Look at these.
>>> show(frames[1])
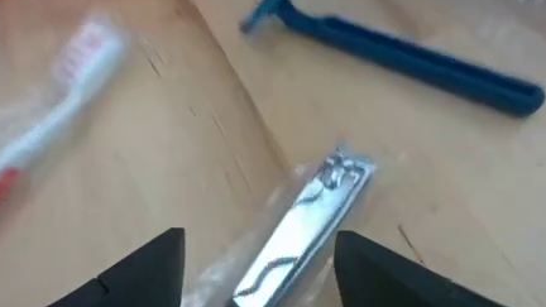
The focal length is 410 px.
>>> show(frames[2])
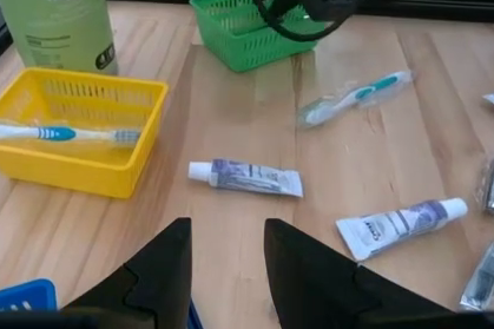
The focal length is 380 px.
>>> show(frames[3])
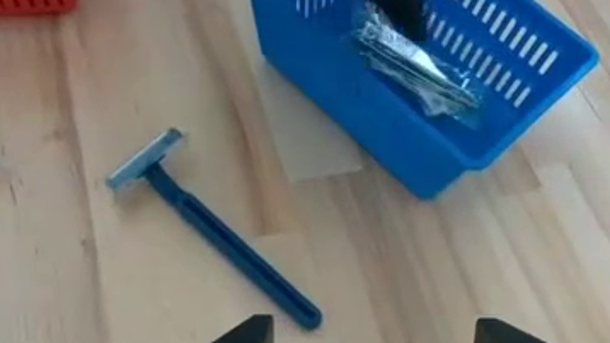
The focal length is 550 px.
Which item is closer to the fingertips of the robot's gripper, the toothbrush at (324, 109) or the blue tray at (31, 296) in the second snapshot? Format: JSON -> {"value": "blue tray"}
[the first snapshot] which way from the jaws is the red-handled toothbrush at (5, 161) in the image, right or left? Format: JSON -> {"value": "left"}
